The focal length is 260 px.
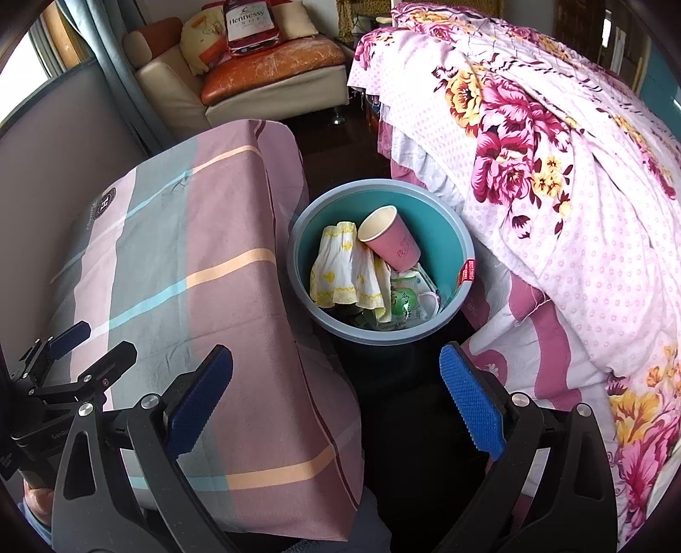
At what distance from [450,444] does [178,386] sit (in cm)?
54.9

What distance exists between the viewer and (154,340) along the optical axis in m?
0.234

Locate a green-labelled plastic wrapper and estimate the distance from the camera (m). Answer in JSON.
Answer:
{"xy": [404, 304], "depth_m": 0.348}

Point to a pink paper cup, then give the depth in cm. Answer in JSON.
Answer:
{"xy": [389, 242], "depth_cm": 36.3}

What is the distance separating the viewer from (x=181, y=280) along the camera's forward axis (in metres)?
0.262

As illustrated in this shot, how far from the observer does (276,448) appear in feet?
0.585

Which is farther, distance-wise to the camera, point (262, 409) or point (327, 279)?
point (327, 279)

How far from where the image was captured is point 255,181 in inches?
12.79

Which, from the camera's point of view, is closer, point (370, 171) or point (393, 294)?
point (393, 294)

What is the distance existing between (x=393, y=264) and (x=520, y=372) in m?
0.270

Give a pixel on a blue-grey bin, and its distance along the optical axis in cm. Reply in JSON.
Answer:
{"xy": [466, 248], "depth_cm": 29.8}

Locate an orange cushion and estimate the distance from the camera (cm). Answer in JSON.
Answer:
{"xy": [272, 58], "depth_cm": 83.6}

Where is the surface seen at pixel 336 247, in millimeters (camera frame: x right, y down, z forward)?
(-1, -37, 356)

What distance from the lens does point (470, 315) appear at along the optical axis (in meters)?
0.477

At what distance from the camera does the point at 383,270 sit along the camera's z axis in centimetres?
38.5

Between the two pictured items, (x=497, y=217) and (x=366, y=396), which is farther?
(x=366, y=396)

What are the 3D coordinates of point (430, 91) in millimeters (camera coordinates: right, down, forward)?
(157, -306, 338)

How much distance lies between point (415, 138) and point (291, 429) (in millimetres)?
496

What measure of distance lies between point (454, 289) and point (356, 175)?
816 millimetres

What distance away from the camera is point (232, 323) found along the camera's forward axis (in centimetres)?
23.3

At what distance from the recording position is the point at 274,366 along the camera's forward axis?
0.211 metres

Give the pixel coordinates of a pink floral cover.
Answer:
(566, 204)
